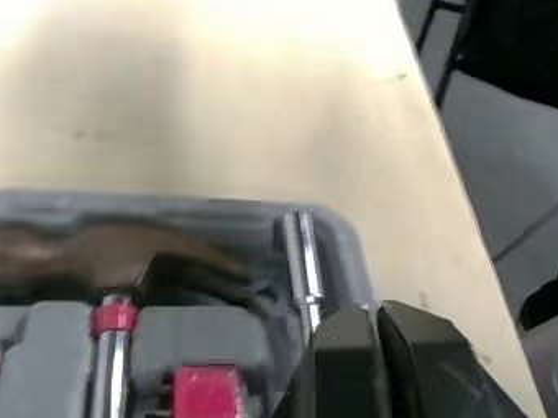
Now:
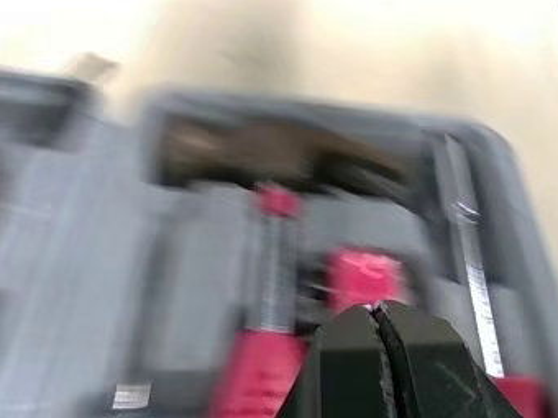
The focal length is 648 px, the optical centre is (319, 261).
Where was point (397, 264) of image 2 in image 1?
[238, 376]
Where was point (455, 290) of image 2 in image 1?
hidden
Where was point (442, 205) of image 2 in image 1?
[292, 291]
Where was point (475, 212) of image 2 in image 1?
[322, 296]
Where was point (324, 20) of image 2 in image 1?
[175, 83]
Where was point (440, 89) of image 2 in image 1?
[294, 155]
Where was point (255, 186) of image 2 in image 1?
[92, 298]
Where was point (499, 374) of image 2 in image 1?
out of view
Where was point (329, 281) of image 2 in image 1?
[168, 404]
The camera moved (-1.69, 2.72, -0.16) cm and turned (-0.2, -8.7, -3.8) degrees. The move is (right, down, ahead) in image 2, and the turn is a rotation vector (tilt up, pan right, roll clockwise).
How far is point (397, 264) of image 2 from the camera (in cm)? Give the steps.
Same point in image 1: (238, 376)
Lens distortion: small
With the camera's turn undone = (238, 376) rotated by (0.2, 8.7, 3.8) degrees = (329, 370)
Shift in y = 370 - 264 = 106 px
Pixels from centre = 370 - 261 = 109 px
Depth = (focal length * move down - pixels from centre * move ahead) / shift = (648 * 2.72 - 109 * (-0.16)) / 106 = (1762.56 - (-17.44)) / 106 = 1780 / 106 = 16.8 cm
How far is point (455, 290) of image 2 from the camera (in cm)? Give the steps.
Same point in image 1: hidden, so can't triangulate
Depth by eye ≈ 16.7 cm
